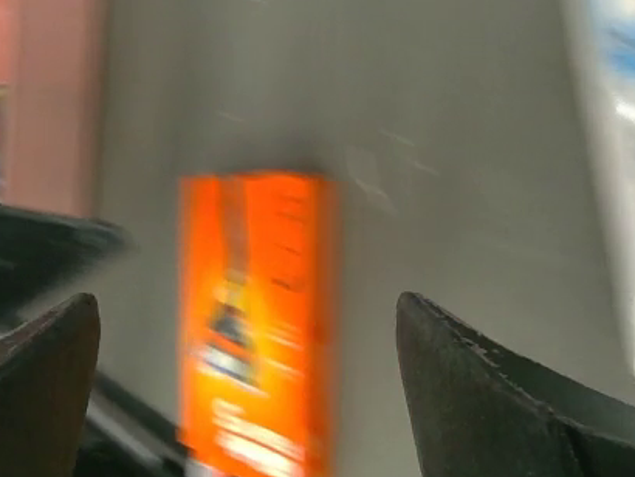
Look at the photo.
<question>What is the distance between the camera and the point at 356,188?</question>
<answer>Its depth is about 329 mm.</answer>
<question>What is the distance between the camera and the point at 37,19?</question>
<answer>Its depth is about 451 mm.</answer>
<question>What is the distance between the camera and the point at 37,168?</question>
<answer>Its depth is about 471 mm.</answer>
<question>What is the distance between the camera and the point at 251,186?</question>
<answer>Its depth is about 347 mm.</answer>
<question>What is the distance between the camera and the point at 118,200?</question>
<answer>Its depth is about 481 mm.</answer>
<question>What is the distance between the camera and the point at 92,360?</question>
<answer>Its depth is about 139 mm.</answer>
